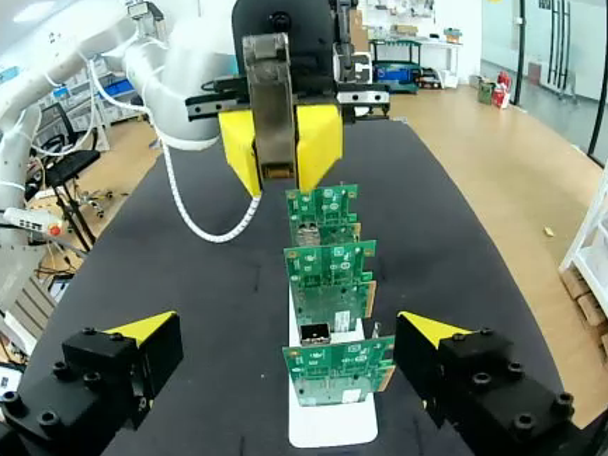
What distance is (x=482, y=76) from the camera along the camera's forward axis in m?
3.598

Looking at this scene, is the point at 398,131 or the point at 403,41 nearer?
the point at 398,131

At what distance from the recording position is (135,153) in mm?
2827

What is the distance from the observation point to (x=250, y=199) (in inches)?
20.56

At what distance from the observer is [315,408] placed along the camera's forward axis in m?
0.236

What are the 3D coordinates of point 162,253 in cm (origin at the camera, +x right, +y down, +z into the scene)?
(-22.5, 4.2, 43.3)

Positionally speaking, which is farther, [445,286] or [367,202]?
[367,202]

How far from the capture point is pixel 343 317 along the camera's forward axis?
262 mm

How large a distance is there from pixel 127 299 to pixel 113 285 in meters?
0.050

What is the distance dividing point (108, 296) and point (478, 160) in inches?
94.81

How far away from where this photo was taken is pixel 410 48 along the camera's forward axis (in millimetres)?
3356

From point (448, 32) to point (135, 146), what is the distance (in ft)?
14.925

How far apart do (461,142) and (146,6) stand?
4.258 metres

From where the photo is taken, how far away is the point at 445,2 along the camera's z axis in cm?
301.4

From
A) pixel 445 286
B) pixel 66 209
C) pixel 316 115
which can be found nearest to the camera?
pixel 316 115

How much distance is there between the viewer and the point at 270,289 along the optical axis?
1.198ft

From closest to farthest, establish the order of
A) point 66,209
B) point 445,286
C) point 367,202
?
point 445,286, point 367,202, point 66,209

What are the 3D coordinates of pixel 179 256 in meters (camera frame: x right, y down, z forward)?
(-0.191, 0.045, 0.427)

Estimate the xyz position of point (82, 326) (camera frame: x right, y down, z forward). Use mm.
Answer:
(-317, 147, 322)

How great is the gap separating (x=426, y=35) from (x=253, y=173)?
465.6cm

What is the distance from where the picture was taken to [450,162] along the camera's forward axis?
2.015m

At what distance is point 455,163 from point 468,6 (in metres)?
3.289

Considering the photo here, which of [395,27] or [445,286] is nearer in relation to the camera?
[445,286]
